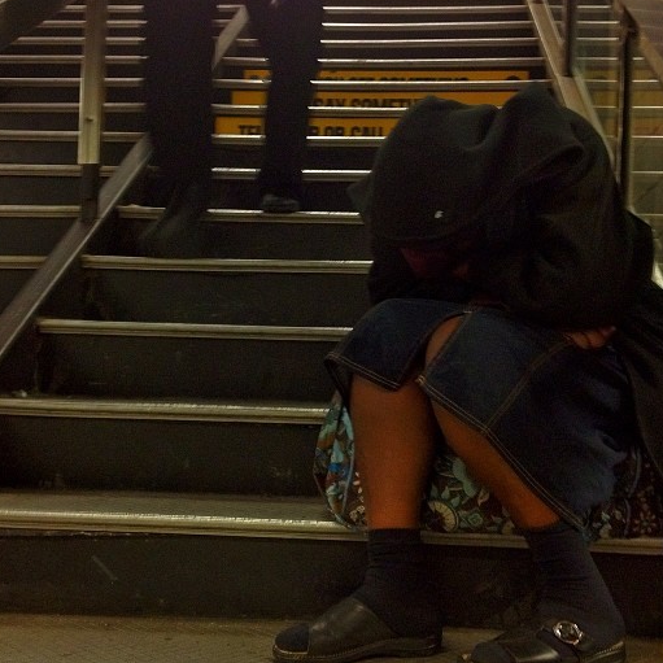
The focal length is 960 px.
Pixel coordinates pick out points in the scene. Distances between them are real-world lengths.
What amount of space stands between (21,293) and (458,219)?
1113mm

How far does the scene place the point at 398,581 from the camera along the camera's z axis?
1.32 metres

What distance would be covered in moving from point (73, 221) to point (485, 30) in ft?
6.85

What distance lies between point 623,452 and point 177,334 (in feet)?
3.20

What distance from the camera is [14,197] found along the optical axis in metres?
2.67

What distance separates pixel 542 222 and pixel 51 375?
1.13 m

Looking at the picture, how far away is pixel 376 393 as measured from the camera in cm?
135

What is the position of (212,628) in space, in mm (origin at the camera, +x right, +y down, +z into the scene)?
(-181, 452, 1462)

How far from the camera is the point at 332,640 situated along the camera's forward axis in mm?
1276

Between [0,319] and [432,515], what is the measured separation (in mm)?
1054

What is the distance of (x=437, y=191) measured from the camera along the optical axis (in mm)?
1357

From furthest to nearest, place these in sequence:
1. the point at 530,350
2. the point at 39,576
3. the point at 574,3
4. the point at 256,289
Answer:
the point at 574,3, the point at 256,289, the point at 39,576, the point at 530,350

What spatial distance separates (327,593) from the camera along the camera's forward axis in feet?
4.90

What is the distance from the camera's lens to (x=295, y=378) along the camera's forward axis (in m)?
1.97

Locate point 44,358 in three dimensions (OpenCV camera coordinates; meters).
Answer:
(-0.59, 0.06, 2.00)

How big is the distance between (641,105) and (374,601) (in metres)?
1.20

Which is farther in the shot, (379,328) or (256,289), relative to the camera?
(256,289)

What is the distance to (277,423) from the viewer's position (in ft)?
5.68

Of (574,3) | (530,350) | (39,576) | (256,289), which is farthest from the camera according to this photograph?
(574,3)

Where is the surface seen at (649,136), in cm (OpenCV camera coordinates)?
(64, -39, 191)

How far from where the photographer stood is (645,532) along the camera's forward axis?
1.41 m

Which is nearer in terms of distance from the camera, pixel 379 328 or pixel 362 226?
pixel 379 328

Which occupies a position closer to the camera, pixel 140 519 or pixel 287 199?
pixel 140 519
